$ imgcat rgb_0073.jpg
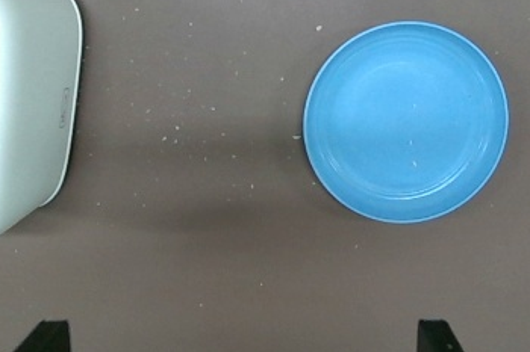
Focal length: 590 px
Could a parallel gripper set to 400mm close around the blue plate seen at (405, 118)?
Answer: Yes
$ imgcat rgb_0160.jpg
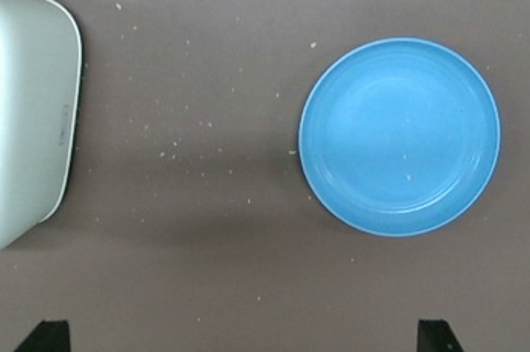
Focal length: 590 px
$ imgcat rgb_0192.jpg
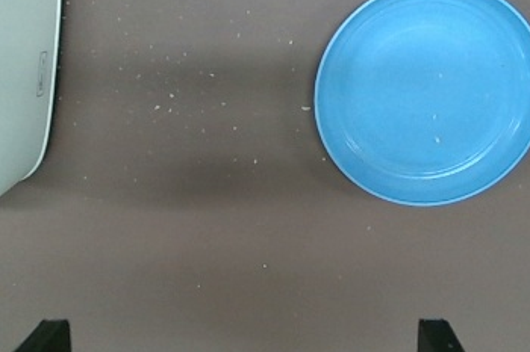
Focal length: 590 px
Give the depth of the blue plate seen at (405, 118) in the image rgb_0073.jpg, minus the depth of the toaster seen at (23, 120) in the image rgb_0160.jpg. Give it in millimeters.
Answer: 123mm
